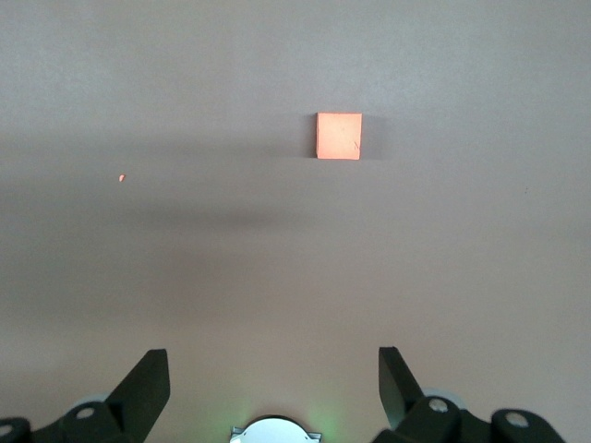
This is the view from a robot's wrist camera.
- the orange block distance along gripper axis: 347 mm.
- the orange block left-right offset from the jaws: Right 71 mm.
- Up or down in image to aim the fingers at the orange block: Up.
